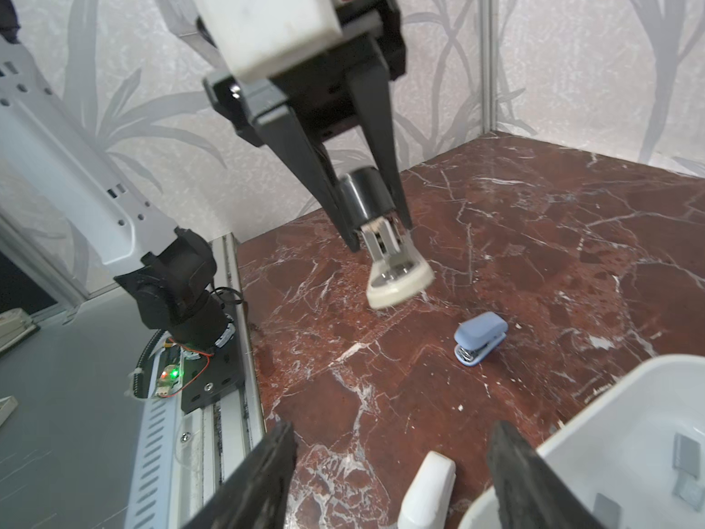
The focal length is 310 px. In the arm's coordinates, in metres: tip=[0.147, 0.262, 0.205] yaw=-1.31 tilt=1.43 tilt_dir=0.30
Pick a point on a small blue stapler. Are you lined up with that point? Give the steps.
Small blue stapler: at (479, 338)
Where the gripper would land if lowered vertically: below the image
Error right in the image ~ 0.061 m
Error up in the image ~ 0.161 m
Image right, in the arm's axes = (cos(yaw), sin(yaw)) = (cos(-1.31), sin(-1.31)) = (0.258, -0.966)
Image up, in the arm's axes = (-sin(yaw), cos(yaw)) = (0.966, 0.258)
Move = error right * image right + error up * image up = 0.061 * (0.258, -0.966) + 0.161 * (0.966, 0.258) = (0.171, -0.017) m
Goal = tip + move = (0.147, 0.262) + (0.171, -0.017) = (0.318, 0.245) m
Distance to move = sqrt(0.171**2 + (-0.017)**2) = 0.172 m
Lined up (within 0.02 m)? 0.172 >= 0.02, so no
